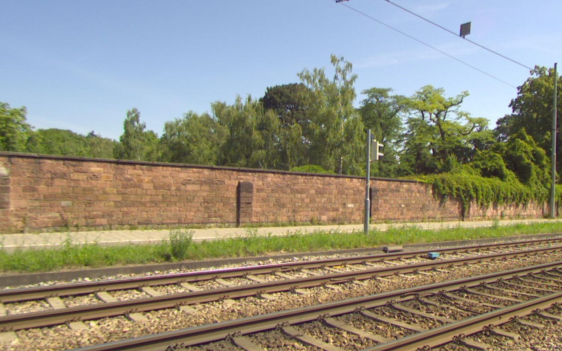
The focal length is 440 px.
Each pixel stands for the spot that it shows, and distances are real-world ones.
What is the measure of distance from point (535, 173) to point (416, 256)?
2379 cm

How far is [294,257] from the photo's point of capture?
996 centimetres

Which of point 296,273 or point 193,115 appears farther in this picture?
point 193,115

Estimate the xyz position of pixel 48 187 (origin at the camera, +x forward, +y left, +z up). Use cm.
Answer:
(1262, 633, -33)

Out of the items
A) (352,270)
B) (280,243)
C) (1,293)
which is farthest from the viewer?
(280,243)

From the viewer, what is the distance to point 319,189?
1827 cm

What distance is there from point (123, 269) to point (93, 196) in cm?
614

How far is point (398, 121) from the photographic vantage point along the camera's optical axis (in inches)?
2984

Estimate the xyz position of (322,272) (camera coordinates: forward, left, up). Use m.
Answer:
(8.75, -0.85, -1.87)

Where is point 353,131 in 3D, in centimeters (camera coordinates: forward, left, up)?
(3853, -638, 372)

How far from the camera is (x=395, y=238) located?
1253 cm

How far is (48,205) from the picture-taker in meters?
12.6

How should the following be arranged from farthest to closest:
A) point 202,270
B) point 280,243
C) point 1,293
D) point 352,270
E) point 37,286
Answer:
point 280,243, point 202,270, point 352,270, point 37,286, point 1,293

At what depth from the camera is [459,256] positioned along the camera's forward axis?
11.5 m

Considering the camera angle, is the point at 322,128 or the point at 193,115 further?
the point at 193,115

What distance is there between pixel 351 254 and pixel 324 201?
7576mm

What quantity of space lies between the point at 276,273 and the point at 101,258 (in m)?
3.17

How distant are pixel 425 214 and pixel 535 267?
13.7 metres

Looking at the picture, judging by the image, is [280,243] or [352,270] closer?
[352,270]

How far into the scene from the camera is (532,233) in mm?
17075

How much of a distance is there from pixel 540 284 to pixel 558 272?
6.85ft

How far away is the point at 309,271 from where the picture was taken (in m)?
8.80

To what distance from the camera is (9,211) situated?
12041 mm
